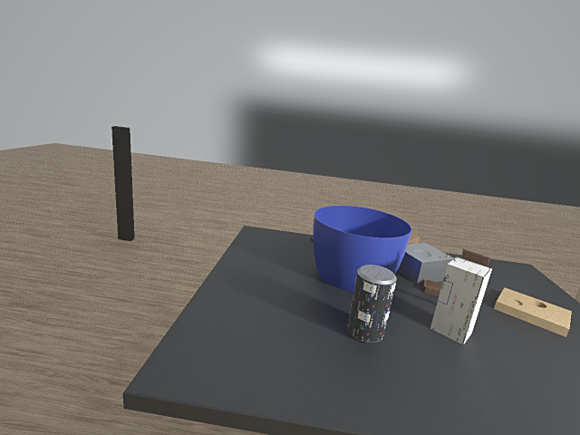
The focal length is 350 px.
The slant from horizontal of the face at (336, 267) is 78 deg.
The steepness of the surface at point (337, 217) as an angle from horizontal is 86 deg.
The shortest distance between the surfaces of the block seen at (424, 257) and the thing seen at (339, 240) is 3 cm.
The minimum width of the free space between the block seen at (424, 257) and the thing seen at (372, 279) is 23 cm.
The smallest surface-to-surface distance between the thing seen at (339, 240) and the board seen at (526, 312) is 21 cm.
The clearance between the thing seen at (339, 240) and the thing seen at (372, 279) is 8 cm.
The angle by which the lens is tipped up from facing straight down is 72 deg.
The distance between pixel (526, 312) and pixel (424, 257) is 23 cm.
